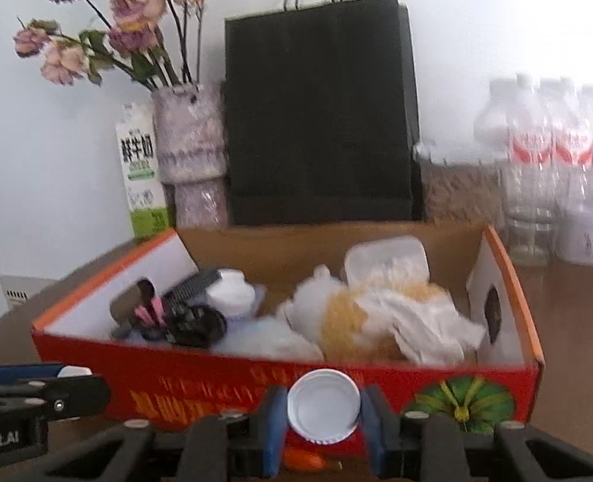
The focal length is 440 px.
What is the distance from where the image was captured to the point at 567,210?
1.484ft

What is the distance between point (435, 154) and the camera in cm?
50.3

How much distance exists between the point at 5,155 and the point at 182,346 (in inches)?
41.31

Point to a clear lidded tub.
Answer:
[385, 258]

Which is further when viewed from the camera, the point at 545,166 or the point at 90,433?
the point at 545,166

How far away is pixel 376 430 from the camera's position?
0.10m

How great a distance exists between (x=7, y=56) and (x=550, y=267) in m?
1.25

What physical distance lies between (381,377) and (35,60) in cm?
106.3

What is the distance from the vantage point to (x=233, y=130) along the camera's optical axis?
1.990ft

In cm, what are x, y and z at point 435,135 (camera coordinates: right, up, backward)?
(20.0, 15.9, -60.8)

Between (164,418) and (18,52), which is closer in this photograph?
(164,418)

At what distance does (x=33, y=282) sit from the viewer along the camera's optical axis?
1.09 metres

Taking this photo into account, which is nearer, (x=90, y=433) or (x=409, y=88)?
(x=90, y=433)

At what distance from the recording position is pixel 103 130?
0.83 meters

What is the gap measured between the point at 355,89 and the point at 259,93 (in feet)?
0.45

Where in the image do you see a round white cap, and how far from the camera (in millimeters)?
(323, 406), 140 millimeters

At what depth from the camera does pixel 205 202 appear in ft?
2.19

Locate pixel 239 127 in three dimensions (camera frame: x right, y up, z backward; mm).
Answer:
(-81, 161, -603)

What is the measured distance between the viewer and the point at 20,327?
0.45 metres
